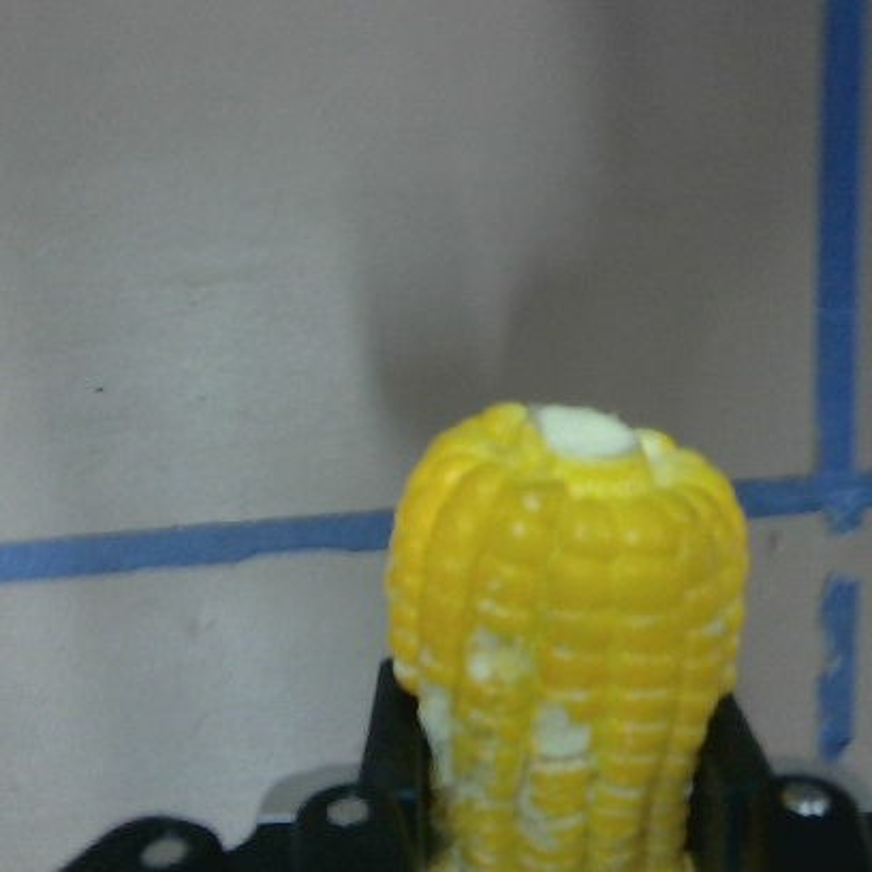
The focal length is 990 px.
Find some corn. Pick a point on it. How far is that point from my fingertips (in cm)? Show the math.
Where the fingertips would meet: at (544, 718), depth ≈ 16.0 cm
Corn: at (569, 563), depth ≈ 12.9 cm
Forward = object depth - fingertip depth = 12.9 - 16.0 = -3.1 cm
Right of the fingertips ≈ 0.1 cm
Down from the fingertips ≈ -3.1 cm
Total distance = sqrt(forward^2 + right^2 + down^2) = sqrt((-3.1)^2 + 0.1^2 + (-3.1)^2) = 4.4 cm
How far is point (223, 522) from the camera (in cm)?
23.7
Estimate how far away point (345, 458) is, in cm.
23.5
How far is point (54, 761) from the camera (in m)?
0.25
